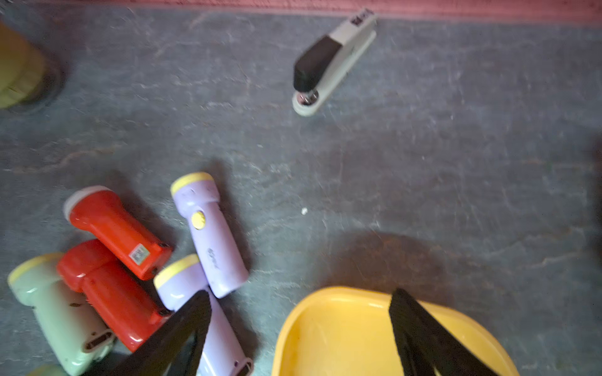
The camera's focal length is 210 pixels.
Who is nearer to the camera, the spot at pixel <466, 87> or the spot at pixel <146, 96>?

spot at pixel <466, 87>

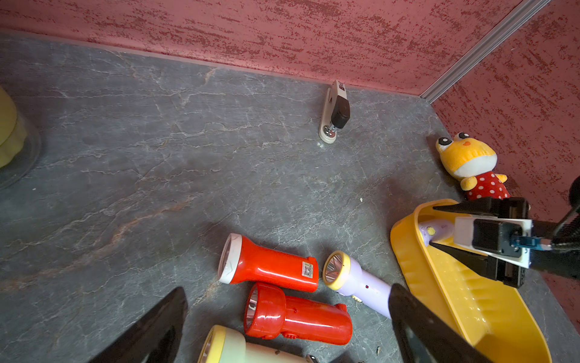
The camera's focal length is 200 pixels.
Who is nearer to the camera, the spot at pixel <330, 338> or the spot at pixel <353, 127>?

spot at pixel <330, 338>

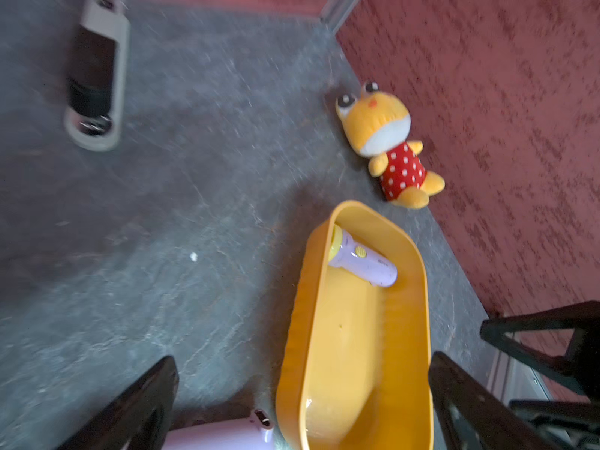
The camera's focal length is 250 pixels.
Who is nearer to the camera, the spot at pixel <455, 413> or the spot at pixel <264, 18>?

spot at pixel <455, 413>

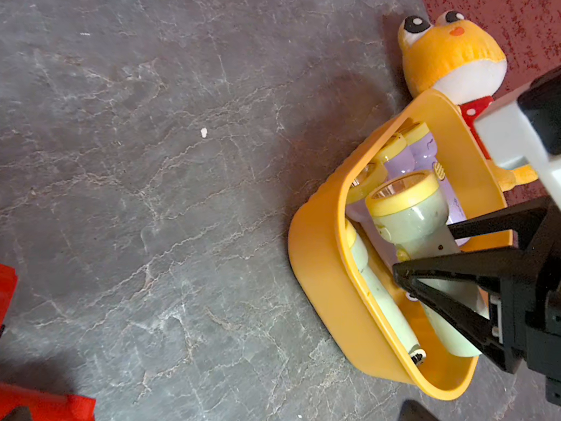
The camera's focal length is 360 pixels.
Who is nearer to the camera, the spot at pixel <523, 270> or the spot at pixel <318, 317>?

spot at pixel <523, 270>

